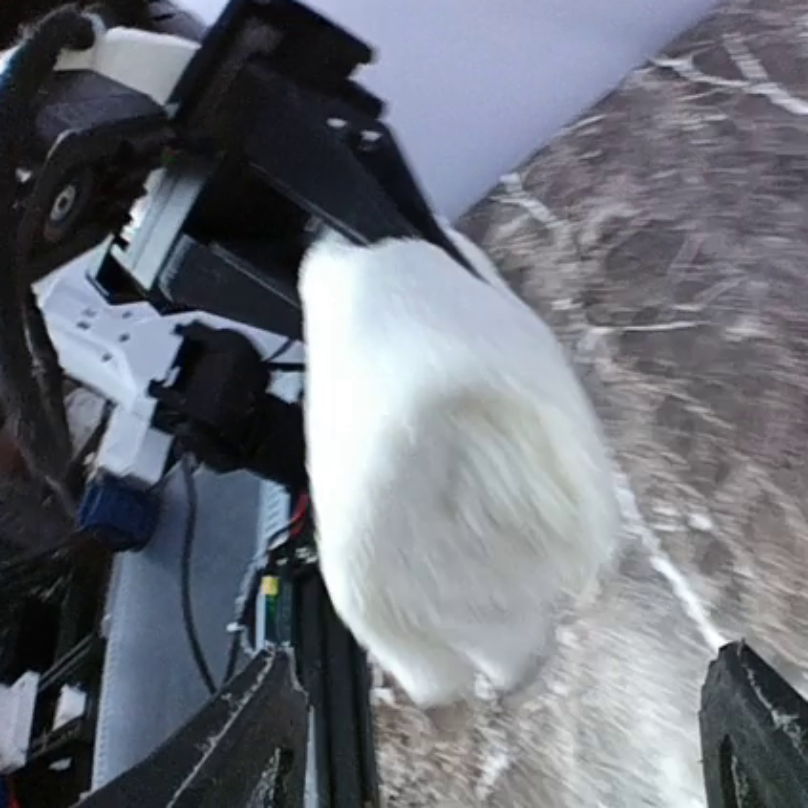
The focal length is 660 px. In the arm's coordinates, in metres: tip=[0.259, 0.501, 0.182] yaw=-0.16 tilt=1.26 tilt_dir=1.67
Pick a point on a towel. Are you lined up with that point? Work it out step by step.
Towel: at (453, 465)
Spot straight below the gripper: (799, 736)
Gap right in the picture ~ 0.004 m
Gap up in the picture ~ 0.030 m
Picture right, in the arm's axes = (cos(yaw), sin(yaw)) = (cos(-0.16), sin(-0.16)) = (0.987, -0.159)
Picture up, in the arm's axes = (-sin(yaw), cos(yaw)) = (0.159, 0.987)
Move = gap right * picture right + gap up * picture up = 0.004 * (0.987, -0.159) + 0.030 * (0.159, 0.987) = (0.009, 0.029) m
Goal = tip + move = (0.259, 0.501) + (0.009, 0.029) = (0.268, 0.530) m
Length of the move = sqrt(0.009**2 + 0.029**2) = 0.030 m
Lined up (within 0.02 m)? 0.030 >= 0.02, so no
